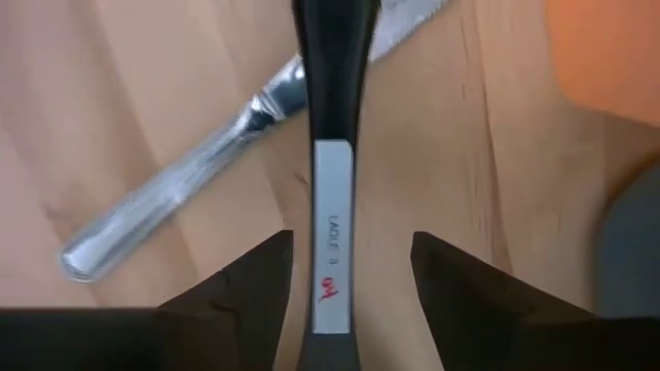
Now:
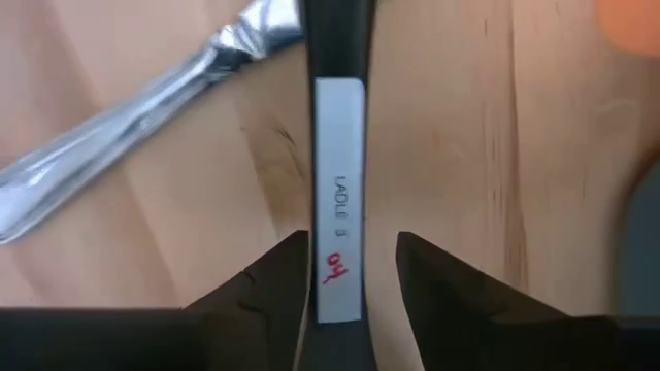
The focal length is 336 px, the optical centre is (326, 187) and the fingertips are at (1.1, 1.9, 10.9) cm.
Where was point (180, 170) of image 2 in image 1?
[220, 215]
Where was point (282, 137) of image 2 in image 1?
[298, 181]
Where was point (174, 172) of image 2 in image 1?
[215, 218]
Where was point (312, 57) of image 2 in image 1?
[313, 123]
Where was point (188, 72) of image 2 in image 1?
[227, 134]
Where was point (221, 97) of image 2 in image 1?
[251, 152]
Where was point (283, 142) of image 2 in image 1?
[299, 185]
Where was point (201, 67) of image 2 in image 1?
[236, 129]
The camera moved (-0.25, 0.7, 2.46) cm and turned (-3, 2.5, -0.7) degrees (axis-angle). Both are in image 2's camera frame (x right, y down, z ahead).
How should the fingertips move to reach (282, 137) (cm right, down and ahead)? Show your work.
Match in image 1: (298, 181)
Lens distortion: small
With the camera's turn undone = (298, 181) rotated by (3, -2.5, 0.7) degrees = (283, 163)
Disparity in y = 163 - 137 = 26 px
Pixels from centre = 163 - 187 = -24 px
Depth = (focal length · move down - pixels from centre · move ahead) / disparity = (336 · 0.7 - (-24) · 2.46) / 26 = (235.2 - (-59.04)) / 26 = 294.24 / 26 = 11.3 cm
Right of the camera = (x - centre x) · depth / focal length = (282 - 326) · 11.3 / 336 = -1.5 cm
Down from the camera = (y - centre y) · depth / focal length = (137 - 187) · 11.3 / 336 = -1.7 cm
Offset = (right, down, depth) - fingertips = (-1.5, -1.7, 11.3) - (1.1, 1.9, 10.9) = (-2.6, -3.6, 0.4) cm
Between the fingers? no
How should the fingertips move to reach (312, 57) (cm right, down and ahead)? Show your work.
Match in image 1: (313, 123)
Lens distortion: small
With the camera's turn undone = (313, 123) rotated by (3, -2.5, 0.7) degrees = (299, 104)
Disparity in y = 104 - 57 = 47 px
Pixels from centre = 104 - 187 = -83 px
Depth = (focal length · move down - pixels from centre · move ahead) / disparity = (336 · 0.7 - (-83) · 2.46) / 47 = (235.2 - (-204.18)) / 47 = 439.38 / 47 = 9.3 cm
Right of the camera = (x - centre x) · depth / focal length = (312 - 326) · 9.3 / 336 = -0.4 cm
Down from the camera = (y - centre y) · depth / focal length = (57 - 187) · 9.3 / 336 = -3.6 cm
Offset = (right, down, depth) - fingertips = (-0.4, -3.6, 9.3) - (1.1, 1.9, 10.9) = (-1.5, -5.5, -1.6) cm
Between the fingers? no
